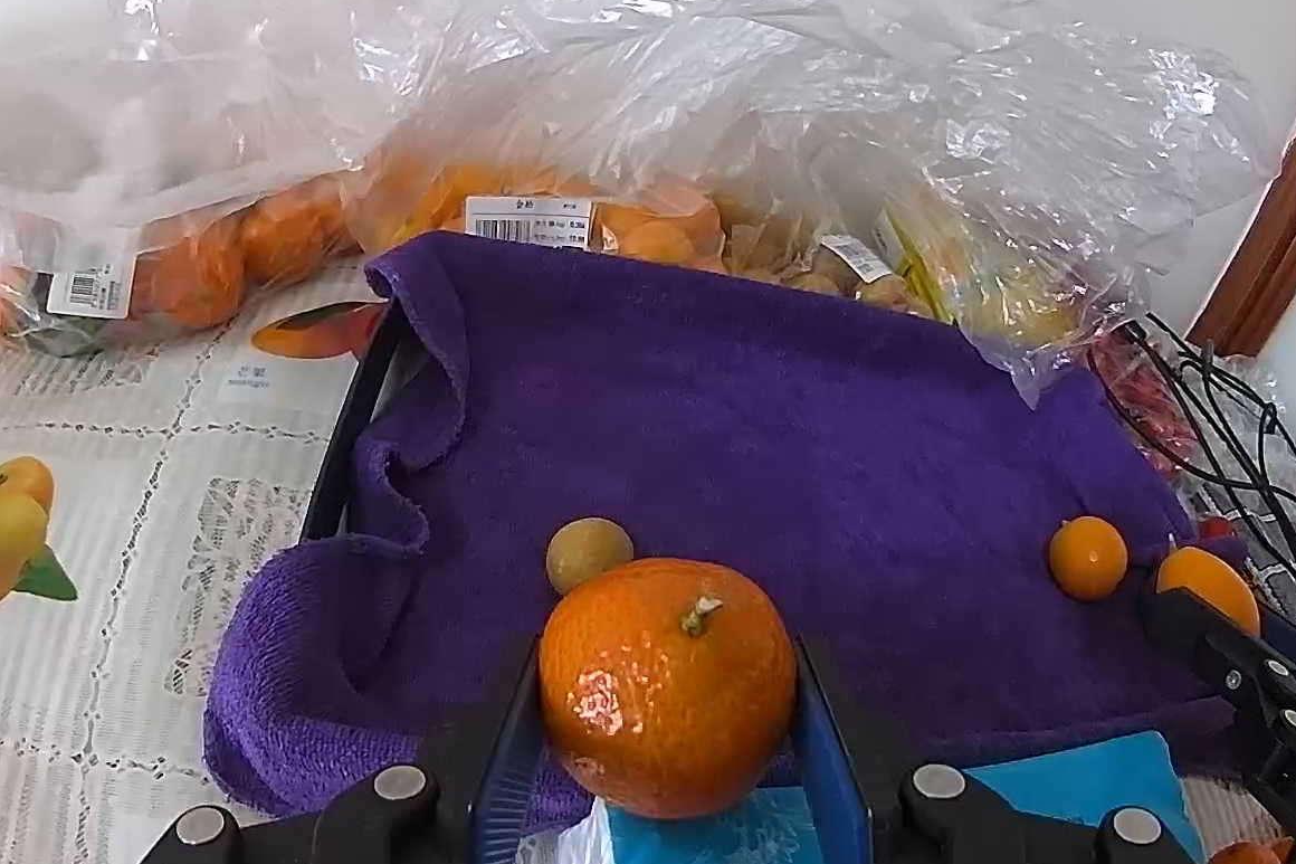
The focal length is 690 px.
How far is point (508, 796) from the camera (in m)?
0.082
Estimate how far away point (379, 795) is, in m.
0.070
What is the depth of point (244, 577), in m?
0.173
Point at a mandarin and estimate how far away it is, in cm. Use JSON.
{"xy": [668, 683], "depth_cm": 9.2}
